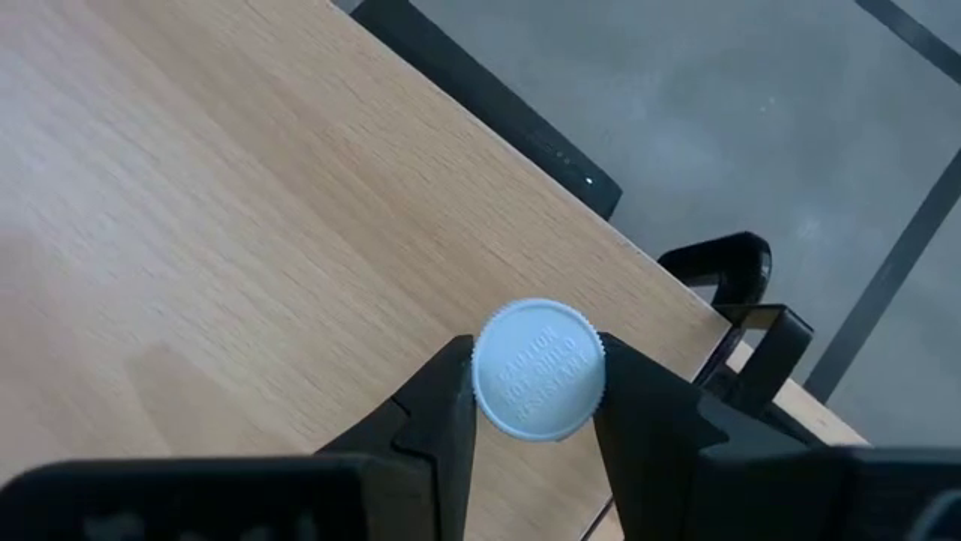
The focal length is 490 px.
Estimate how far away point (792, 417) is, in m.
0.30
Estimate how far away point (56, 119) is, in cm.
14.8
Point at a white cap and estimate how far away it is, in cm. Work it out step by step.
Location: (536, 368)
Edges: (538, 298), (538, 441)
Size in the image = 441 - 298 = 143 px
Real size ≈ 2.6 cm
Distance = focal length × real size / size in the image = 490 × 2.6 / 143 = 8.9 cm
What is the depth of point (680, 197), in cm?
122.0
